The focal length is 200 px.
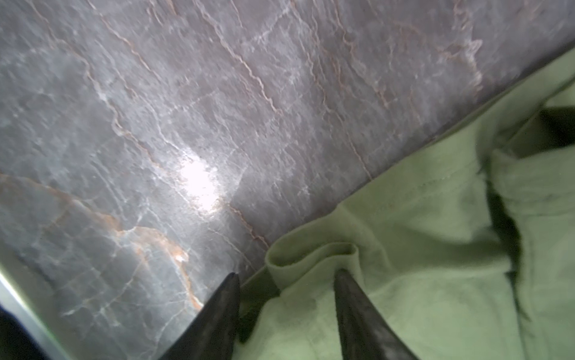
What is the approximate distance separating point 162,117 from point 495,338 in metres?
0.202

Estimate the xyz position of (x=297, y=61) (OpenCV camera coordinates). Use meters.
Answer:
(0.004, -0.049, 0.088)

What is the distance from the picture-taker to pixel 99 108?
85 mm

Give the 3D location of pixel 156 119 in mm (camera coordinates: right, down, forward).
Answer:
(-57, -25, 87)

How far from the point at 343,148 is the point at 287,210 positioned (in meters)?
0.039

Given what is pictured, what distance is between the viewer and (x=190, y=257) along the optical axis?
0.101 meters

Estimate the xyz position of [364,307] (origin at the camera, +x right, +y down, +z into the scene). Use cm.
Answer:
(2.5, 3.8, 6.6)

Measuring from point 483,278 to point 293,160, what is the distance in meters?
0.111

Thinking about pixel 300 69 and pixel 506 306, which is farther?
pixel 506 306

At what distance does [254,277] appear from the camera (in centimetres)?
10.2

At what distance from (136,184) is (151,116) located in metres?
0.030

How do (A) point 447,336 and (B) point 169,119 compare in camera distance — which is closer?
(B) point 169,119

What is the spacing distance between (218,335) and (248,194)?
0.051 m

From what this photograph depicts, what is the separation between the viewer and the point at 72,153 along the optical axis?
0.087 metres

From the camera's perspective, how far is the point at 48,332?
10.0 cm

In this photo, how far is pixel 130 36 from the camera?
0.080 metres

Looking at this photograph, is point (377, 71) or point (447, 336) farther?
point (447, 336)

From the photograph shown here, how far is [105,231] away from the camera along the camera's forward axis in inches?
3.73

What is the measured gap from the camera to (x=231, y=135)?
3.61 inches

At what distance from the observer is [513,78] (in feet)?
0.320

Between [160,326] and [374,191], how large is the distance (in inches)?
4.94
